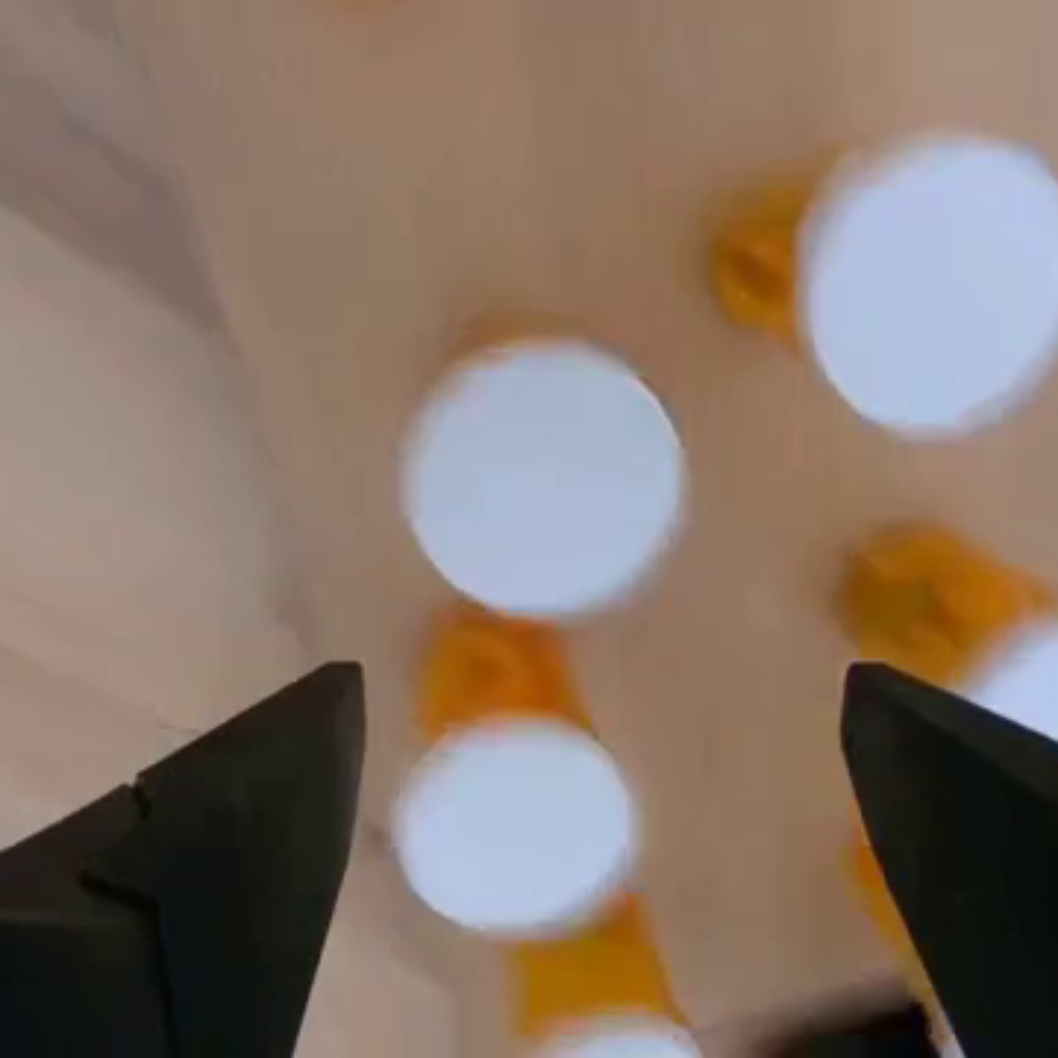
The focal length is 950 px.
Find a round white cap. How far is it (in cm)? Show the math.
Position in the image: (515, 809)
Opposite edges: (395, 828), (636, 828)
Size in the image = 636 - 395 = 241 px
Actual size ~ 4.5 cm
Distance from the camera = focal length * actual size / size in the image = 950 * 4.5 / 241 = 17.7 cm
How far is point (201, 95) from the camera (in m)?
0.182
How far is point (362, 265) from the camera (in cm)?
19.8
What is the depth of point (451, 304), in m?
0.203
